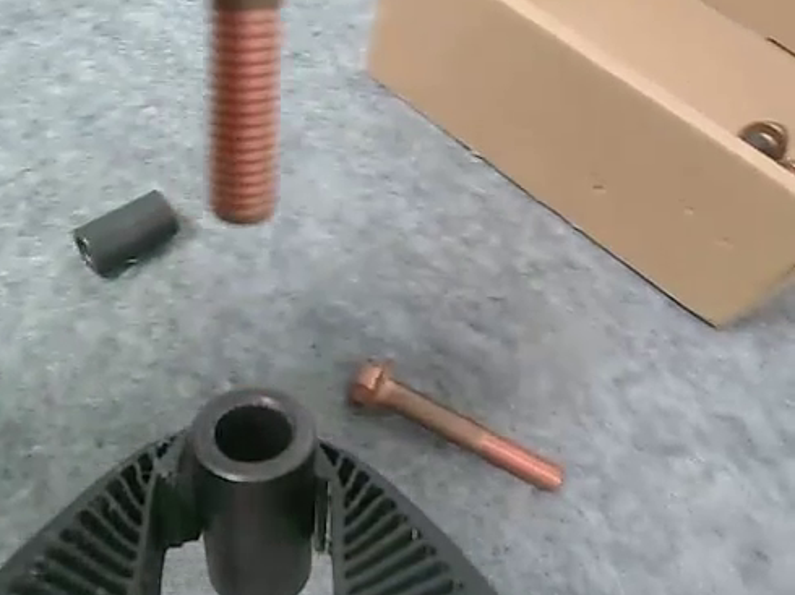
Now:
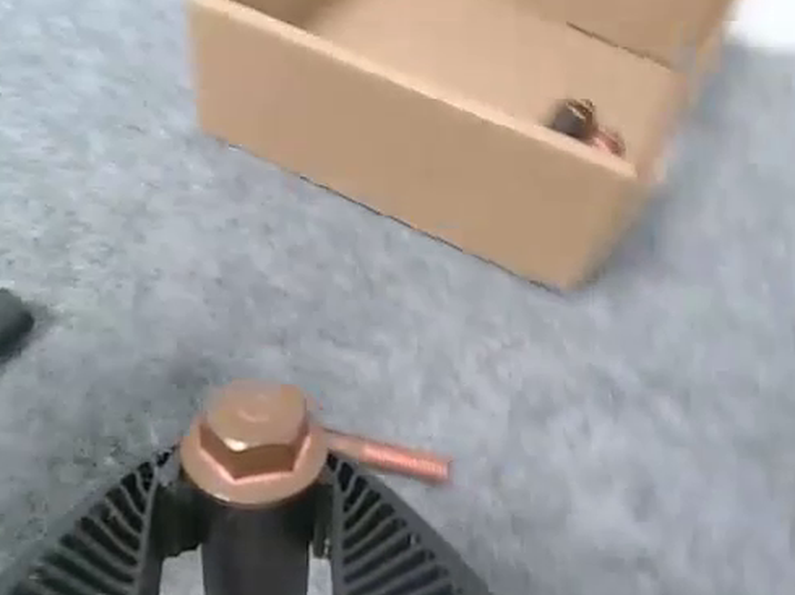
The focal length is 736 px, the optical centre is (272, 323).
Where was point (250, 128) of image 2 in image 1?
[424, 83]
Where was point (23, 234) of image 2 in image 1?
[177, 141]
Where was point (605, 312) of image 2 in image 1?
[754, 358]
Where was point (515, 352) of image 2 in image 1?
[650, 376]
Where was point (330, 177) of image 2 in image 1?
[495, 152]
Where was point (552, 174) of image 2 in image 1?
[750, 203]
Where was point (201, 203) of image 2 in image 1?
[358, 150]
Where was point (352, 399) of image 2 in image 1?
[474, 384]
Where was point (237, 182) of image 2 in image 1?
[397, 136]
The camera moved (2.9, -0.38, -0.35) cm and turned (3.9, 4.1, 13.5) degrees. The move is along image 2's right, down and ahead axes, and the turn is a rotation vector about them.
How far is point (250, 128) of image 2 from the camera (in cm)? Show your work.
Match in image 1: (424, 83)
Lens distortion: small
Without the rotation = (424, 83) rotated by (-3.9, -4.1, -13.5) degrees = (315, 117)
Shift in x = 315 − 250 = 65 px
Pixels from centre = 315 − 272 = 43 px
Depth = (focal length × move right − pixels from centre × move ahead) / shift = (736 × 2.9 − 43 × (-0.35)) / 65 = (2134.4 − (-15.05)) / 65 = 2149.45 / 65 = 33.1 cm
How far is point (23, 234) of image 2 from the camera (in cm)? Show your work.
Match in image 1: (177, 141)
Lens distortion: small
Without the rotation = (177, 141) rotated by (-3.9, -4.1, -13.5) degrees = (91, 224)
Shift in x = 91 − 23 = 68 px
Pixels from centre = 91 − 272 = -181 px
Depth = (focal length × move right − pixels from centre × move ahead) / shift = (736 × 2.9 − (-181) × (-0.35)) / 68 = (2134.4 − 63.35) / 68 = 2071.05 / 68 = 30.5 cm
